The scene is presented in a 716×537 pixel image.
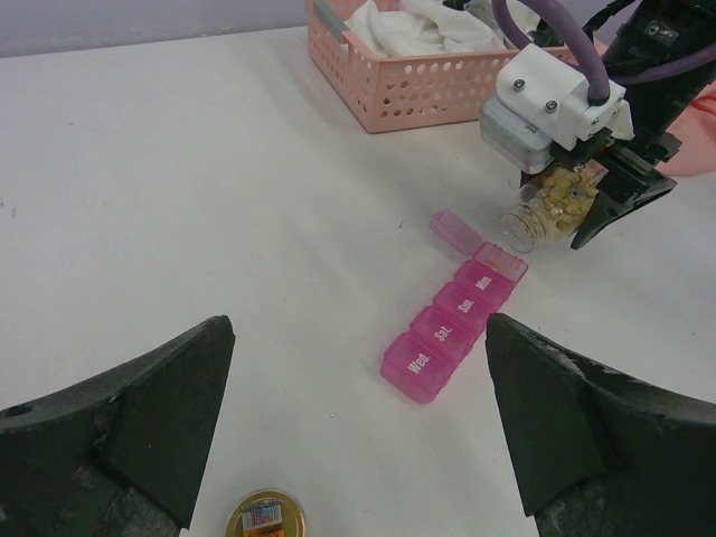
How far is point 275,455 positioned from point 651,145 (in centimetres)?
27.7

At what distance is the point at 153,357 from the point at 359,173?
0.33 metres

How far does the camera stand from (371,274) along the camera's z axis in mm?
330

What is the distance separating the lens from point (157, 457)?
9.3 centimetres

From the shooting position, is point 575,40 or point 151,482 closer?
point 151,482

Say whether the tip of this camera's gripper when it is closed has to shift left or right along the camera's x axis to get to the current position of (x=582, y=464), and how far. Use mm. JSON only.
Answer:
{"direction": "right", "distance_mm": 45}

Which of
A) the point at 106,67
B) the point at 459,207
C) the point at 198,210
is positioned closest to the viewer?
the point at 198,210

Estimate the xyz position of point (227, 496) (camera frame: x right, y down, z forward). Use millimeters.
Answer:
(-70, 116, 220)

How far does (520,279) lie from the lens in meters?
0.32

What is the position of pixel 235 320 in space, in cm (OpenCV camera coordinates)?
(-8.5, 3.5, 28.8)

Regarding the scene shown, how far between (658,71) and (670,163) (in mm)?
314

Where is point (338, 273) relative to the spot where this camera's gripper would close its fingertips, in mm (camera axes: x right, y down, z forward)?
(-17, -15, 177)

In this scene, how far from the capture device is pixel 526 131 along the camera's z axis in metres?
0.21

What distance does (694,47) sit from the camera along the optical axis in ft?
0.73

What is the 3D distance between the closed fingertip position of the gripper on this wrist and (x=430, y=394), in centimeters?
12.3

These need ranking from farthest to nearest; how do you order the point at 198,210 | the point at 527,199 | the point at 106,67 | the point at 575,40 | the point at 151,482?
the point at 106,67, the point at 198,210, the point at 527,199, the point at 575,40, the point at 151,482

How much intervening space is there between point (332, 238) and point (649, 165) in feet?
0.71

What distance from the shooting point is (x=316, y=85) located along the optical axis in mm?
506

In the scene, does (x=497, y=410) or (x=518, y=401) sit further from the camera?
(x=497, y=410)

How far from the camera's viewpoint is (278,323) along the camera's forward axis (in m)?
0.29

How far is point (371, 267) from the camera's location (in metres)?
0.33

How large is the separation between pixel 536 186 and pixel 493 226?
71 millimetres

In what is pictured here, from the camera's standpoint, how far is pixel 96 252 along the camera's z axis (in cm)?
31.0

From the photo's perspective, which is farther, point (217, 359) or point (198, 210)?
point (198, 210)

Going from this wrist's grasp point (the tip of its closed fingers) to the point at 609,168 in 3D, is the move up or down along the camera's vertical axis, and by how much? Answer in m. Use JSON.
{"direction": "up", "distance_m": 0.073}

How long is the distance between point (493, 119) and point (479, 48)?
29.4 centimetres

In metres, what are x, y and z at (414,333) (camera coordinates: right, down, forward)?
(0.031, 0.041, 0.273)
